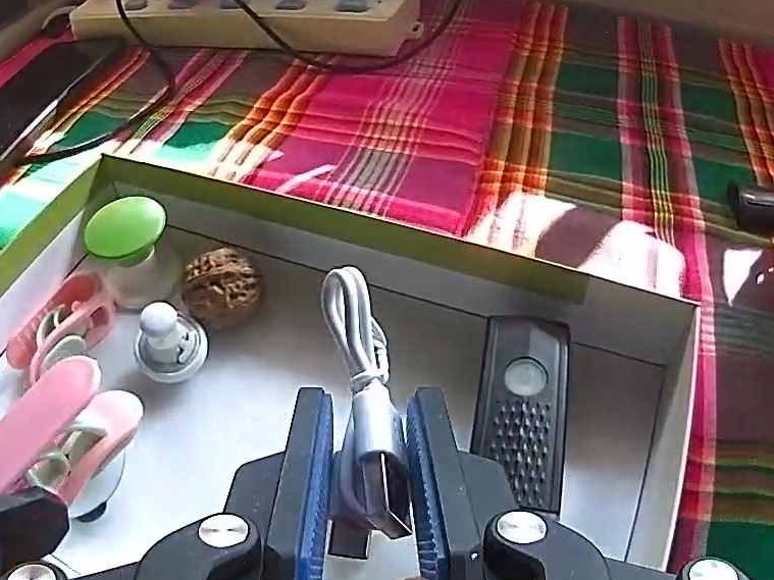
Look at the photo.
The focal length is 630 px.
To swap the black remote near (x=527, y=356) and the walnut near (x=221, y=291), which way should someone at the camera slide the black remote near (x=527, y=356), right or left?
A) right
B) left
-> B
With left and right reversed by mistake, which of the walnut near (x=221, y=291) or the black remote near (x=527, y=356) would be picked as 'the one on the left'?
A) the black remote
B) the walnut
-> A
